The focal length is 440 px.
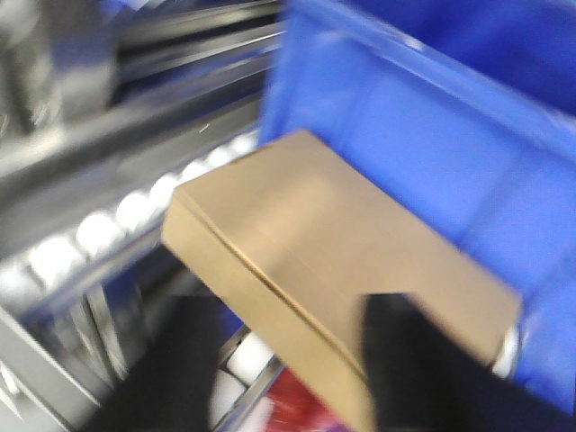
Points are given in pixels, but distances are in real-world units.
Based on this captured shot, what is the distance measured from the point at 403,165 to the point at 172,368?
12.29 inches

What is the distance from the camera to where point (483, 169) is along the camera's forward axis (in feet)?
1.052

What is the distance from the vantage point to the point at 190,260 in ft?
1.046

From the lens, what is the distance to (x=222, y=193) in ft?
1.047

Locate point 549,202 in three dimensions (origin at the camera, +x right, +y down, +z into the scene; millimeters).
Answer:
(177, 1, 304)

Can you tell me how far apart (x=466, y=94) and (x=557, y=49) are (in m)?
0.421

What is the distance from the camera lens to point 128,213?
0.411m

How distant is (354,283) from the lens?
0.303 m

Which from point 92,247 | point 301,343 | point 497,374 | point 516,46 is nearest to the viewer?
point 497,374

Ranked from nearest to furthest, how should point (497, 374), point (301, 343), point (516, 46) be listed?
point (497, 374)
point (301, 343)
point (516, 46)

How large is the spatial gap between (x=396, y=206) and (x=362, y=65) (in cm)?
12.0

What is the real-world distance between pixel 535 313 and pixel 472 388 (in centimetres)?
32.3

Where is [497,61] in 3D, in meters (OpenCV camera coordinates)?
(0.304, -0.204, 0.651)

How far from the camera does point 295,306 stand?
273 millimetres

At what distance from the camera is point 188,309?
4.19 inches

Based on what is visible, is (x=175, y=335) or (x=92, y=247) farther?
(x=92, y=247)

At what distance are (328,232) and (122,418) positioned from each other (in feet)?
0.873

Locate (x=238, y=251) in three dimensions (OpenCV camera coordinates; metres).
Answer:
(-0.033, 0.033, 0.290)

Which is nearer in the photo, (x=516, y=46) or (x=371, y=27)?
(x=371, y=27)

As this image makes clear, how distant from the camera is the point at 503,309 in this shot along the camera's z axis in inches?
12.95

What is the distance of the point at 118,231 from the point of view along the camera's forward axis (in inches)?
15.74
